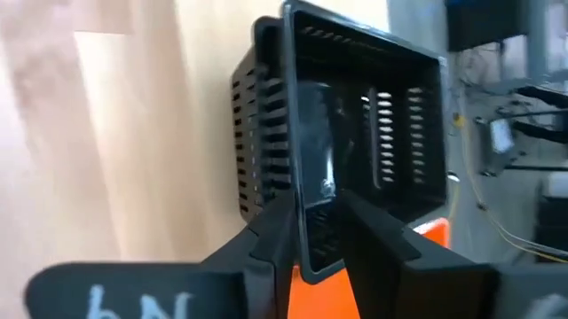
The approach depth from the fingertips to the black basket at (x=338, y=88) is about 23.8 centimeters.
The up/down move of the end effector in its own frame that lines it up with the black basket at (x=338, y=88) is 1.8 centimeters up.
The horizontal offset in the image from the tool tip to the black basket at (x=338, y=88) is 5.2 centimeters to the right.
